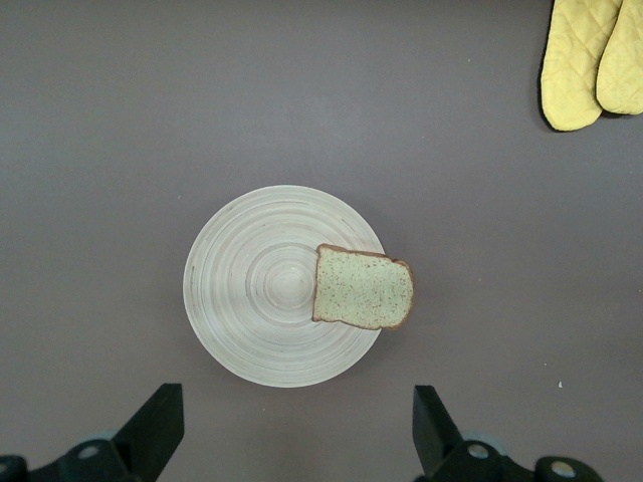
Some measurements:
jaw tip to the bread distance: 393mm
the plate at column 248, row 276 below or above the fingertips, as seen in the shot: above
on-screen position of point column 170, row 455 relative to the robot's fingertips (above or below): below
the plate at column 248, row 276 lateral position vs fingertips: left by 104mm
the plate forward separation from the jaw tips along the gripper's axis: 417mm
